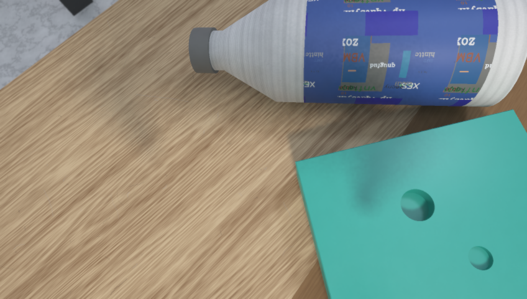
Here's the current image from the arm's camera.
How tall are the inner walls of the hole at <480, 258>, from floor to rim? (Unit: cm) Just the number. 0.3
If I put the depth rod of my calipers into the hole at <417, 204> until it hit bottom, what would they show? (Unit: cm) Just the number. 0.9
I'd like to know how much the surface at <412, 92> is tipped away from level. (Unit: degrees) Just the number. 81
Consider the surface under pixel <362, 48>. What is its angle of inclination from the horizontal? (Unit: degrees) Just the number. 38
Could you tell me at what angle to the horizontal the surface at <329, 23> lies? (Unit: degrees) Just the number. 12
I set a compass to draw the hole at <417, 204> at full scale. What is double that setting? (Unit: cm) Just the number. 1.7
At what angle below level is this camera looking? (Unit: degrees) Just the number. 68
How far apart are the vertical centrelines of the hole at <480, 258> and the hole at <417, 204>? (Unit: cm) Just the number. 3.6
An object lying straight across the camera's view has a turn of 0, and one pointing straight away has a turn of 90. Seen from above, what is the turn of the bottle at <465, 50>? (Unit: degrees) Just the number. 6
